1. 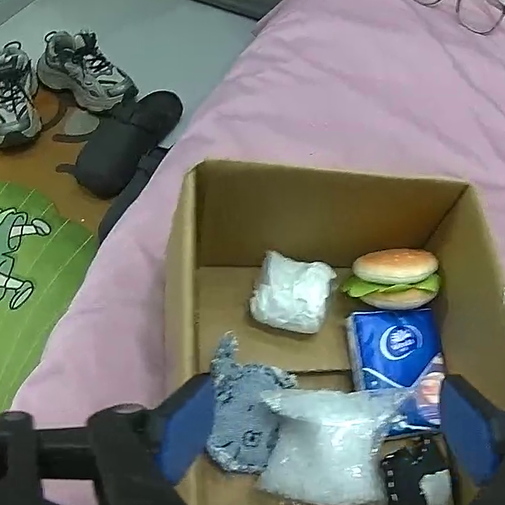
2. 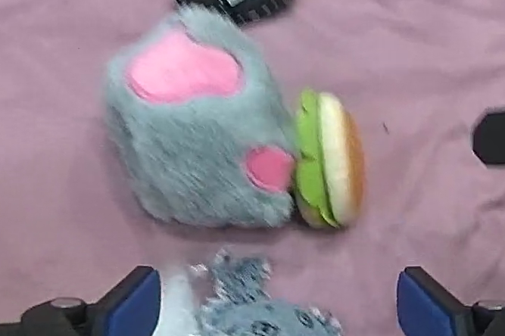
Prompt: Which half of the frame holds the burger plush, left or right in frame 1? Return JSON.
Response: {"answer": "right"}

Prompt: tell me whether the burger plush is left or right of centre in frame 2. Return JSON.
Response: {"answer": "right"}

